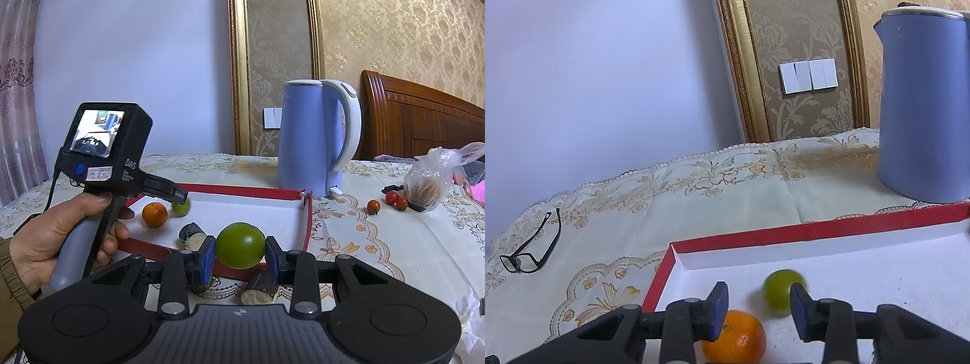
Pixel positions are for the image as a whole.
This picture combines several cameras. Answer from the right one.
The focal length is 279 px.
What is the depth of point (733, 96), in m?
0.750
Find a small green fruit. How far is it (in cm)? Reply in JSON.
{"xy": [781, 290], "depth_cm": 19.3}
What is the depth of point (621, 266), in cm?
29.5
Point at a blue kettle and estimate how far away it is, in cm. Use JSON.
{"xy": [939, 108], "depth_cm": 23.4}
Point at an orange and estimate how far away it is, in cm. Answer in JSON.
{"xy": [735, 341], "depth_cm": 15.9}
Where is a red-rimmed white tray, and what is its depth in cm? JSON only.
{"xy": [841, 230], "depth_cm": 24.1}
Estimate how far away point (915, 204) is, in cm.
29.5
